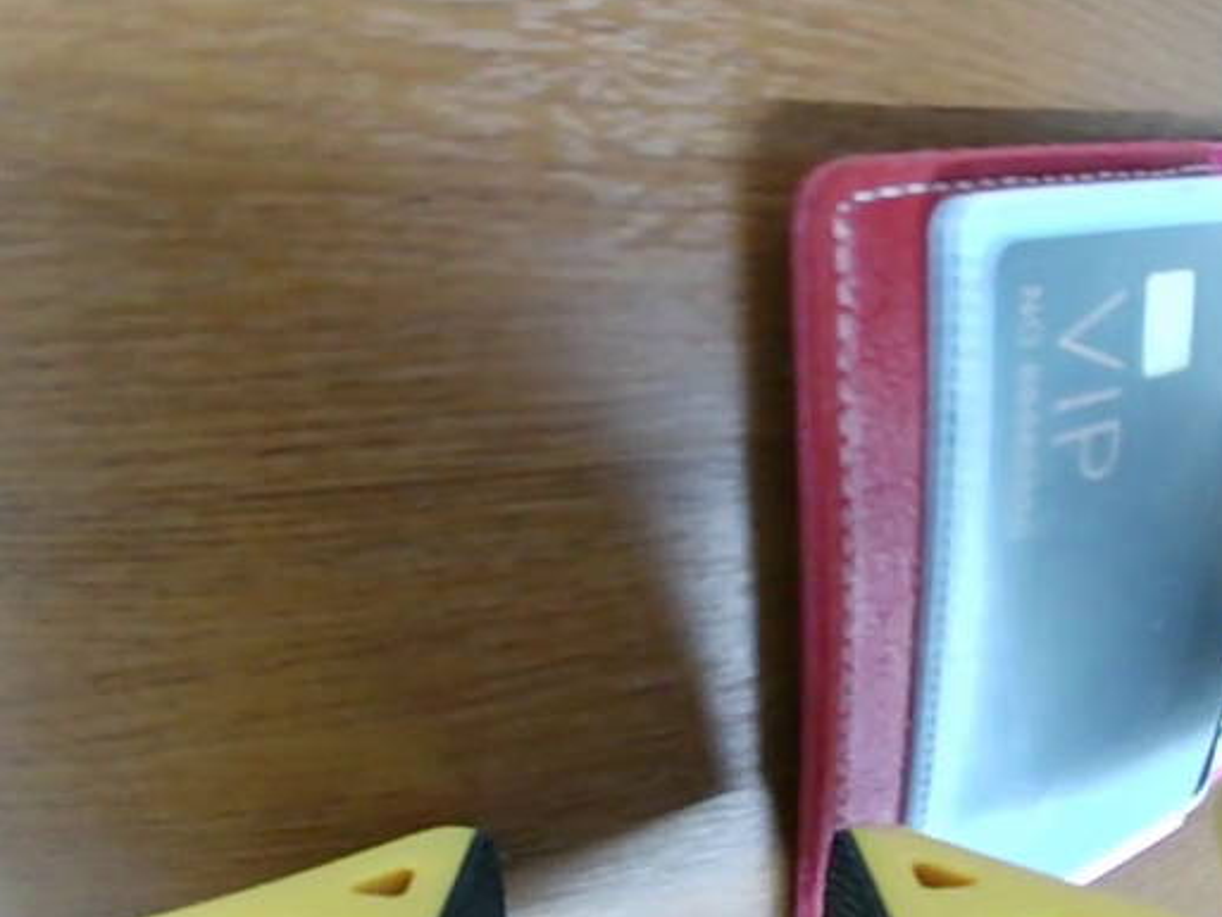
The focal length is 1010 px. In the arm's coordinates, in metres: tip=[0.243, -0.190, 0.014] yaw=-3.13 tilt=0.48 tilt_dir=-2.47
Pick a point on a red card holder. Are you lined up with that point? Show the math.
Red card holder: pixel (863, 210)
Going straight down, the gripper lands at: (678, 811)
Error right in the image ≈ 0.014 m
Error up in the image ≈ 0.061 m
Image right, in the arm's axes = (cos(yaw), sin(yaw)) = (cos(-3.13), sin(-3.13)) = (-1.000, -0.012)
Image up, in the arm's axes = (-sin(yaw), cos(yaw)) = (0.012, -1.000)
Move = error right * image right + error up * image up = 0.014 * (-1.000, -0.012) + 0.061 * (0.012, -1.000) = (-0.013, -0.061) m
Goal = tip + move = (0.243, -0.190) + (-0.013, -0.061) = (0.230, -0.251) m
Length of the move = sqrt((-0.013)^2 + (-0.061)^2) = 0.062 m
Lined up (within 0.02 m)? 0.062 >= 0.02, so no
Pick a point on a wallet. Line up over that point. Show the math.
Wallet: pixel (1115, 382)
Going straight down, the gripper lands at: (678, 811)
Error right in the image ≈ 0.047 m
Error up in the image ≈ 0.043 m
Image right, in the arm's axes = (cos(yaw), sin(yaw)) = (cos(-3.13), sin(-3.13)) = (-1.000, -0.012)
Image up, in the arm's axes = (-sin(yaw), cos(yaw)) = (0.012, -1.000)
Move = error right * image right + error up * image up = 0.047 * (-1.000, -0.012) + 0.043 * (0.012, -1.000) = (-0.046, -0.044) m
Goal = tip + move = (0.243, -0.190) + (-0.046, -0.044) = (0.197, -0.234) m
Length of the move = sqrt((-0.046)^2 + (-0.044)^2) = 0.064 m
Lined up before the move (within 0.02 m)? 0.064 >= 0.02, so no
